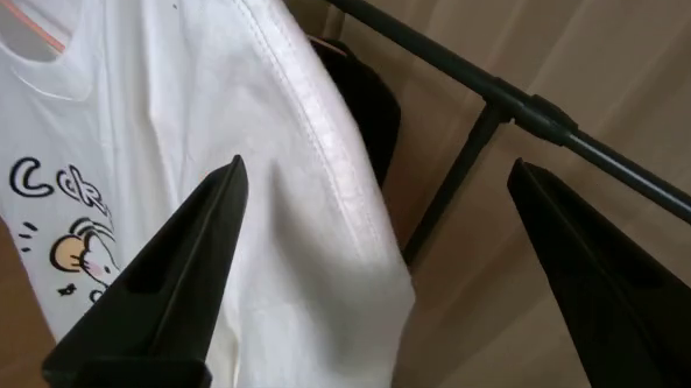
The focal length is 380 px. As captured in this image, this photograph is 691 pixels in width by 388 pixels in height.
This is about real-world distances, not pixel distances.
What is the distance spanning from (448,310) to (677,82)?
59.9 centimetres

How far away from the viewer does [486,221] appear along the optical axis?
70.1 centimetres

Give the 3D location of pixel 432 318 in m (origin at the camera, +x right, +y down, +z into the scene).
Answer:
(0.209, 0.297, 0.894)

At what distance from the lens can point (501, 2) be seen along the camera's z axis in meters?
0.54

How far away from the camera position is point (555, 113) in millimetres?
318

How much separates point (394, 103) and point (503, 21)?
0.650 feet

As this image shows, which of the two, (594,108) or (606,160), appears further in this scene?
(594,108)

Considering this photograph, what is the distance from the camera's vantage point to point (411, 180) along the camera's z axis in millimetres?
785

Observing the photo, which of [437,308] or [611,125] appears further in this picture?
[437,308]

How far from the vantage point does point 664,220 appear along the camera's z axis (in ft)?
1.63

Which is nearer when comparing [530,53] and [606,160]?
[606,160]

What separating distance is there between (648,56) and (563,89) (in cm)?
10.0

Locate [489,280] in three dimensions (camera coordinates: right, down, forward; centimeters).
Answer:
(28.8, 17.2, 74.4)

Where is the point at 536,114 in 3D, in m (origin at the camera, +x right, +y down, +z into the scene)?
(0.167, -0.069, 0.323)

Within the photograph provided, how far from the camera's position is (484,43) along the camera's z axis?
574 mm

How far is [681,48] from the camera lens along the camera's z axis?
1.398ft

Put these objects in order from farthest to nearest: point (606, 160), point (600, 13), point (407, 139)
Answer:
1. point (407, 139)
2. point (600, 13)
3. point (606, 160)

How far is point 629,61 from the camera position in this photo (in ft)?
1.52

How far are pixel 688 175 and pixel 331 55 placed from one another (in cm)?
49.1

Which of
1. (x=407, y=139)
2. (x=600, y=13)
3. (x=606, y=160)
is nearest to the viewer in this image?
(x=606, y=160)

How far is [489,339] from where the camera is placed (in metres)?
0.79

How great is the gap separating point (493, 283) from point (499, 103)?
19.66 inches

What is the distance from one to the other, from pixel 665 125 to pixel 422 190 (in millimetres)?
408
